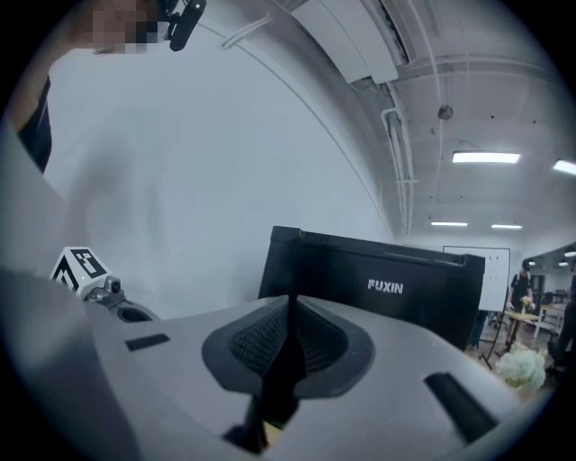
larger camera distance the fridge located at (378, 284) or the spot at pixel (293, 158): spot at pixel (293, 158)
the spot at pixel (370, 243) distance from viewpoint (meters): 0.190
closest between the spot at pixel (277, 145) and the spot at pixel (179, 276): spot at pixel (179, 276)
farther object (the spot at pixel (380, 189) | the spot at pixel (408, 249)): spot at pixel (380, 189)
